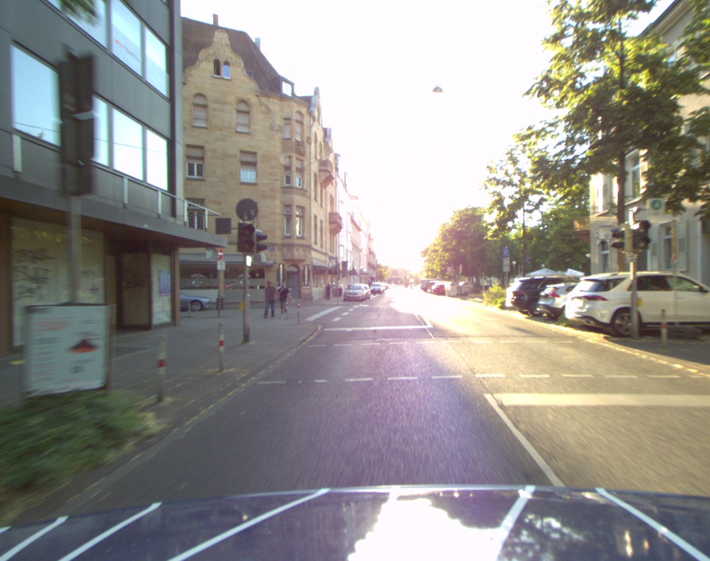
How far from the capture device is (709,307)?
31.5 ft

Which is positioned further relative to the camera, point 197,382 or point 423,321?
point 423,321

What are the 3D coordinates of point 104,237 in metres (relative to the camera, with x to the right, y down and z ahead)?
(-6.33, -1.09, 11.02)

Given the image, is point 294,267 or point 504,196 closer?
point 504,196

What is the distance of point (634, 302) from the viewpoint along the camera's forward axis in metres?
9.38

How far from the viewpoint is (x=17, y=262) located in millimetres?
8753

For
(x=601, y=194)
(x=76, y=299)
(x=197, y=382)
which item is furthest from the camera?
(x=601, y=194)

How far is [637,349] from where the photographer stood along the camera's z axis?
882 cm

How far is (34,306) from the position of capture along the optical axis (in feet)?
29.8

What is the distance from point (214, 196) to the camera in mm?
30366

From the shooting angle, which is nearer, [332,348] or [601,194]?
[332,348]

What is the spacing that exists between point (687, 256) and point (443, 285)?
3383cm

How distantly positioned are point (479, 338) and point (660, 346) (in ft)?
14.5

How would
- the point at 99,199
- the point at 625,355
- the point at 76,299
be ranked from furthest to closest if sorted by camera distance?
the point at 99,199 → the point at 76,299 → the point at 625,355

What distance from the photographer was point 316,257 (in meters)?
36.4

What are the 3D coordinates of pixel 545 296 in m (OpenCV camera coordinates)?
(7.41, 0.65, 14.66)

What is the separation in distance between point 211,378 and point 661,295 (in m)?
11.1

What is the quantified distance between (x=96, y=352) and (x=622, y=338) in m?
11.2

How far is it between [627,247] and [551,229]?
3693 centimetres

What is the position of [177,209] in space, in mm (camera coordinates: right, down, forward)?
(-5851, -2361, 14180)

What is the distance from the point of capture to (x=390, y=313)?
2079 cm

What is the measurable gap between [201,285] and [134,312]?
58.2ft

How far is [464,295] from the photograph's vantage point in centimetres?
4129
